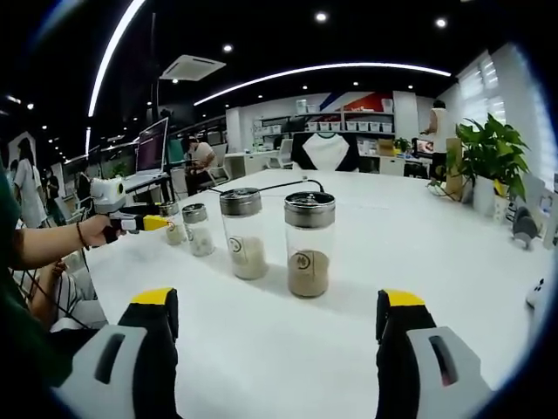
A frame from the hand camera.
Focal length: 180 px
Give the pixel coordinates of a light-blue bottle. This photo doesn't show any light-blue bottle.
